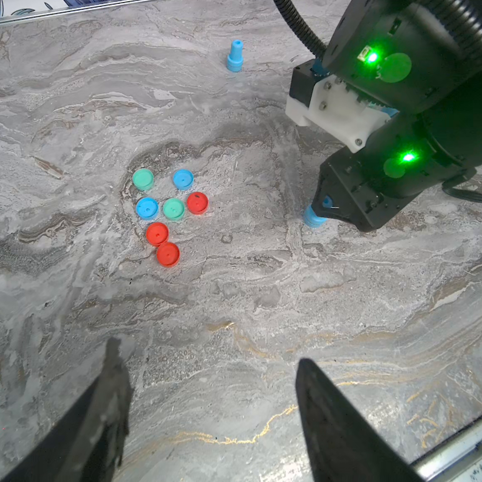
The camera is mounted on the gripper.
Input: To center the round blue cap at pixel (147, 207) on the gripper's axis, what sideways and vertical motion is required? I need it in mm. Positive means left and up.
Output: 78, -56
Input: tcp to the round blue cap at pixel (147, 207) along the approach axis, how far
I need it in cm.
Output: 24.5
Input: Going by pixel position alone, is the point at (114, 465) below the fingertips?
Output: yes
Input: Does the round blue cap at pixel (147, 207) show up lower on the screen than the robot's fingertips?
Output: no
